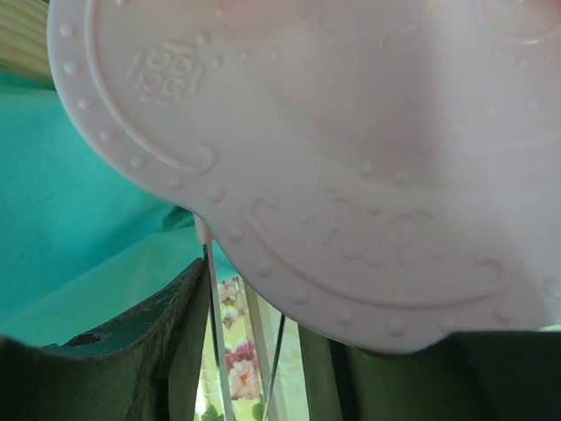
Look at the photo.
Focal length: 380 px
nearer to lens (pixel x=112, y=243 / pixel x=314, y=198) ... Pixel x=314, y=198.
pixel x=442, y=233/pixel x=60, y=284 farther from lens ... Pixel x=60, y=284.
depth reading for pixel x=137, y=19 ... 8 centimetres.
